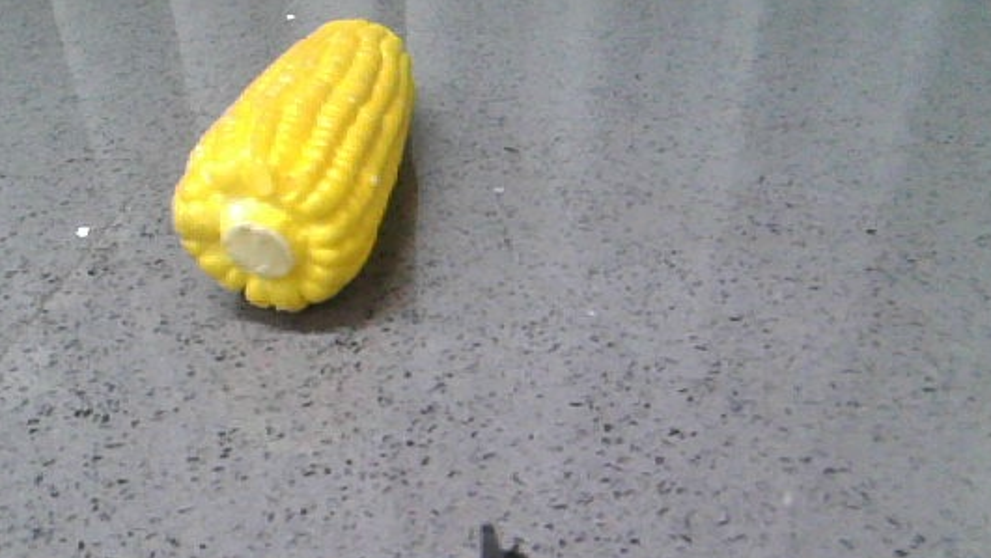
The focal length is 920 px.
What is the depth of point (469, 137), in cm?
34.7
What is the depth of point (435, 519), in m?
0.186
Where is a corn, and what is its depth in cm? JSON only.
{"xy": [301, 157], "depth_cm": 22.5}
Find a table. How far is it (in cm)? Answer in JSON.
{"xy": [773, 323], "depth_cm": 24.6}
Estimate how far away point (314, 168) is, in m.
0.222
